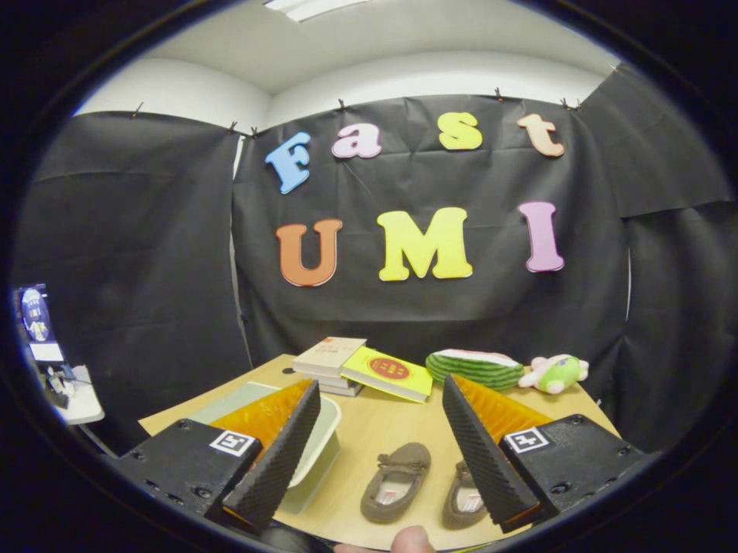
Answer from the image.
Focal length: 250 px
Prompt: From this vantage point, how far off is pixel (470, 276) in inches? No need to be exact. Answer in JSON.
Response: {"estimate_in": 34}

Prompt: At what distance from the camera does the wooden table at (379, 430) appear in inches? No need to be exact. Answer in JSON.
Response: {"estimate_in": 19}

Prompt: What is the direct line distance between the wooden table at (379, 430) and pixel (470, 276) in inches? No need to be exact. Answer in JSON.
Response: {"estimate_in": 26}

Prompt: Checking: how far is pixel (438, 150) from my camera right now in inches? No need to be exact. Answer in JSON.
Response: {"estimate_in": 35}

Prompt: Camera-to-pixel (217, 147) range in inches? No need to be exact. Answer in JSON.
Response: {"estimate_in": 39}

